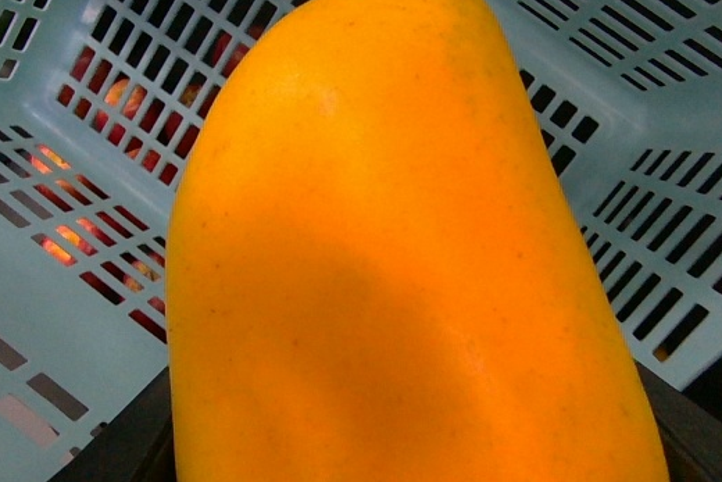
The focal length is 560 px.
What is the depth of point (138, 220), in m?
0.328
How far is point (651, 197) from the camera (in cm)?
26.3
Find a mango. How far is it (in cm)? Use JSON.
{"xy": [401, 361], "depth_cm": 6.2}
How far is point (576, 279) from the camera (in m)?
0.068
